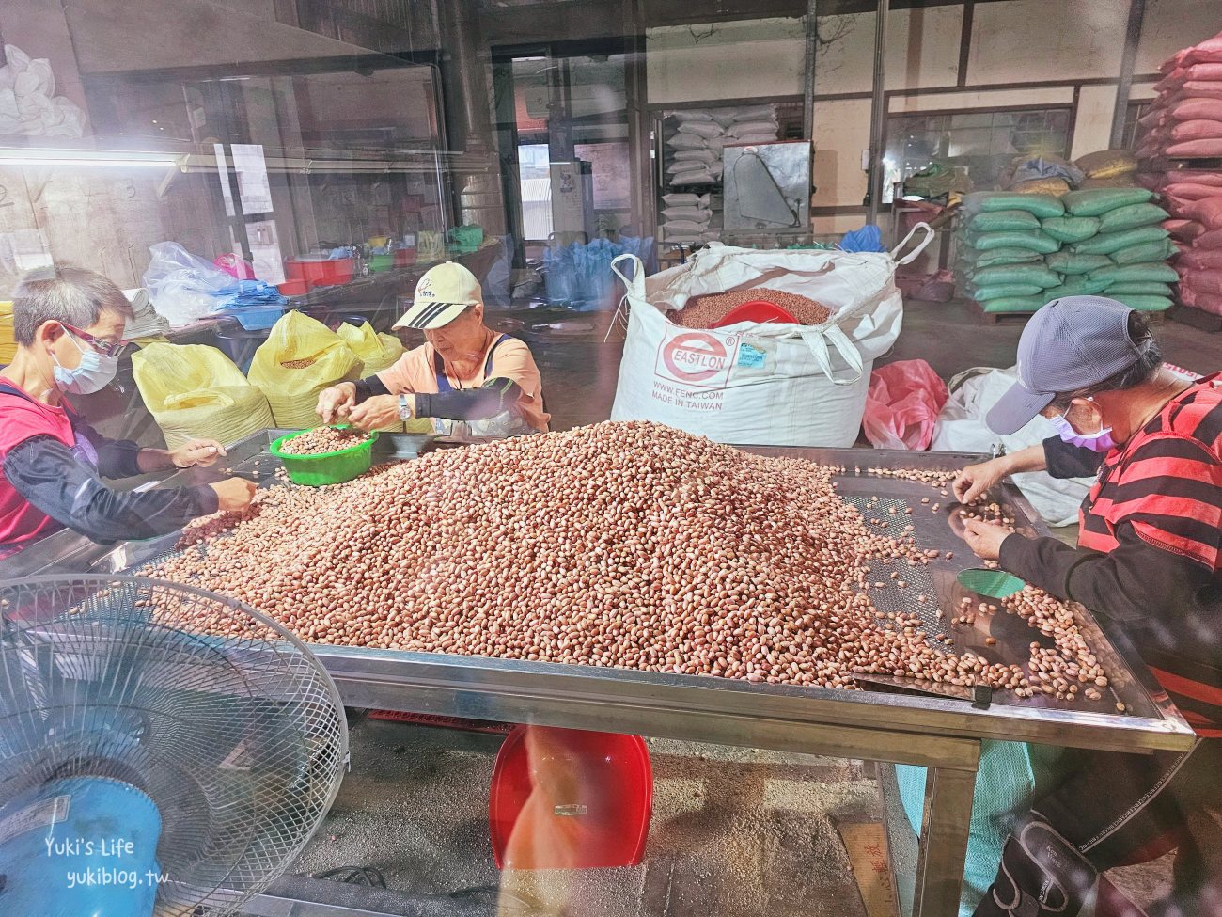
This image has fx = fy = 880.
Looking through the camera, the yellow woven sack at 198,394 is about 2.02 meters away.
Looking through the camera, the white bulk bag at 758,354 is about 2.26 meters away.
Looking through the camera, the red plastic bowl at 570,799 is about 1.78 meters away.
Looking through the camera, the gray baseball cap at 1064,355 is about 1.44 meters away.
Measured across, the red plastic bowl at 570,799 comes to 0.33 meters.
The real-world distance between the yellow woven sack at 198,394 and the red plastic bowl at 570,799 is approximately 1.23 meters.
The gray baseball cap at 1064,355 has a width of 0.15 meters.
